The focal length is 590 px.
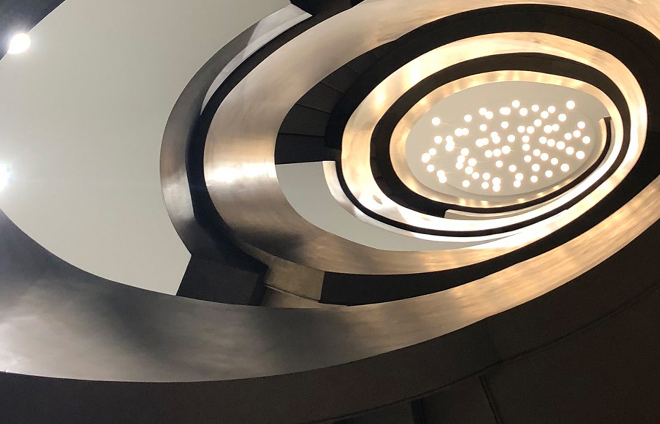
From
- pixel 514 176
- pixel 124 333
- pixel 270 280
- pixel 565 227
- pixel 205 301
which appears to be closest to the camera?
pixel 124 333

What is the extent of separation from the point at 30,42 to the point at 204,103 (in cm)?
191

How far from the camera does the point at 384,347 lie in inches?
103

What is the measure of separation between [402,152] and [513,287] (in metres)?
5.57

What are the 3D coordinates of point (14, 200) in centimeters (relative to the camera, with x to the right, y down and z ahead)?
(-187, -7, 351)

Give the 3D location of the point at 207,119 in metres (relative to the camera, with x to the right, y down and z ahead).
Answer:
(-1.01, -0.77, 4.90)

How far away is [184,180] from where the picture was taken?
15.6ft

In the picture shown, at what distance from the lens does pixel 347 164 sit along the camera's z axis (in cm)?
769

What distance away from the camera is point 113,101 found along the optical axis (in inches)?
156

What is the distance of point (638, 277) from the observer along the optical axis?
2.46m

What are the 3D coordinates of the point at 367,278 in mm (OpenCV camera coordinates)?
(300, 528, 4768)

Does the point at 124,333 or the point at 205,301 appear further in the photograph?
the point at 205,301

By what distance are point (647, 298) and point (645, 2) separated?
3021 millimetres

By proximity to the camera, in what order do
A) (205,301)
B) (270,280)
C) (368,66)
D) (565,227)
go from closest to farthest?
(205,301), (565,227), (270,280), (368,66)

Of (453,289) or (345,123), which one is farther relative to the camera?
(345,123)

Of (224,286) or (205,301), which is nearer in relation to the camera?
(205,301)

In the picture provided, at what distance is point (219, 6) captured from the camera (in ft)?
13.5

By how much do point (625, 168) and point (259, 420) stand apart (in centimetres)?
535

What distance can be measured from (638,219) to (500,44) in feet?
15.8

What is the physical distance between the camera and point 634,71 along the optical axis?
620 centimetres

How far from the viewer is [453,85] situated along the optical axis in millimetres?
7884

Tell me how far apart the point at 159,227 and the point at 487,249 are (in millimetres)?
2598

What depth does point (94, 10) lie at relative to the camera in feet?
11.4
